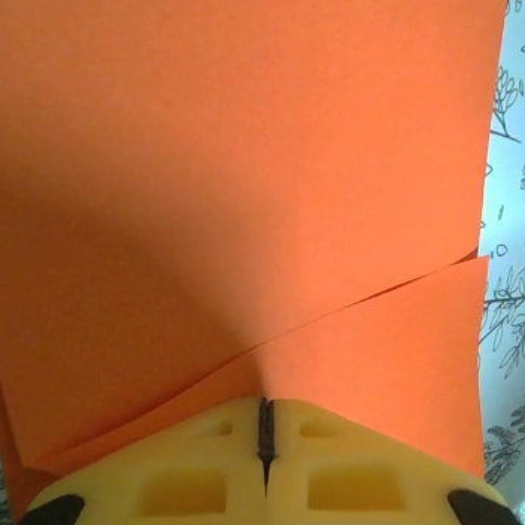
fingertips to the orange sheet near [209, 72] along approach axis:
0.2 inches
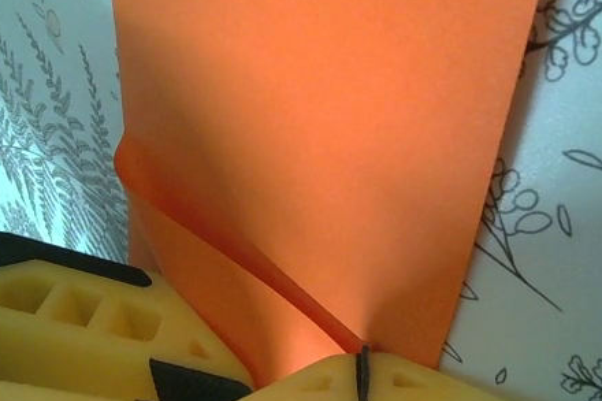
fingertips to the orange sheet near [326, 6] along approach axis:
0.4 inches
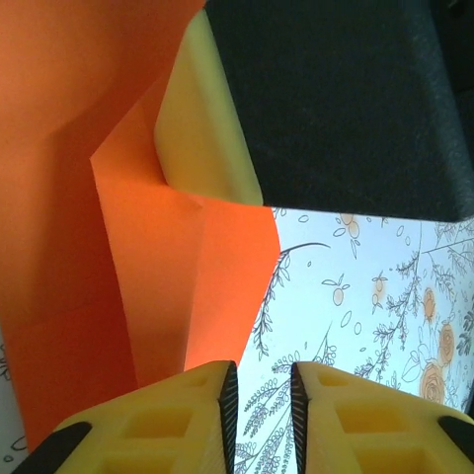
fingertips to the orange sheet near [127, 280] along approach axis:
0.7 inches
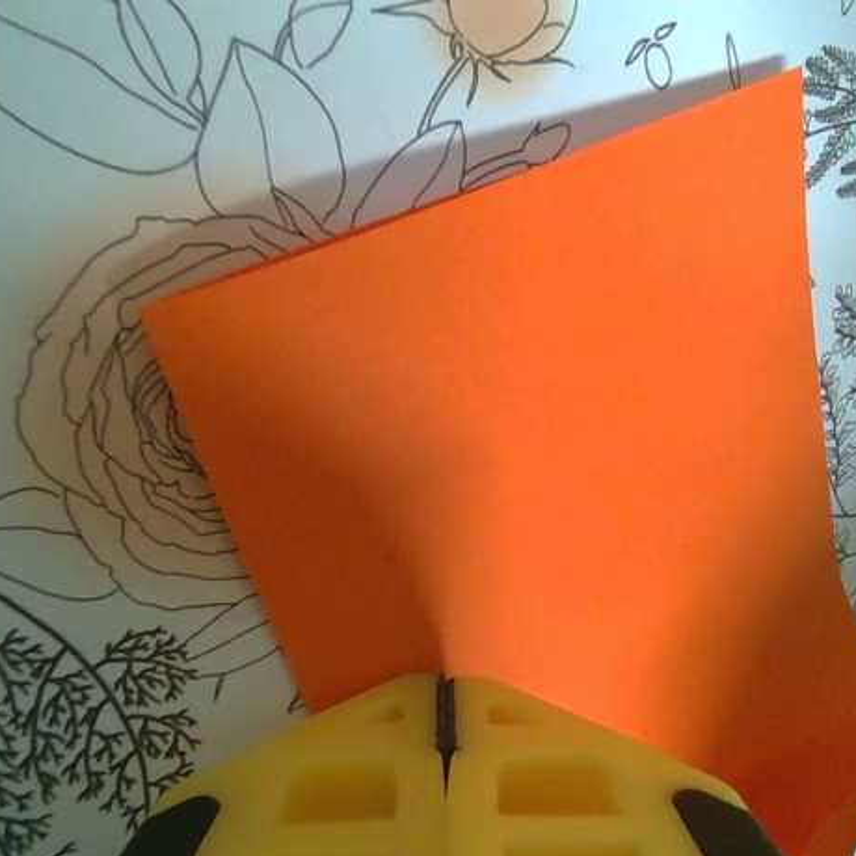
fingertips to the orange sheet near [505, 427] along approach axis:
0.5 inches
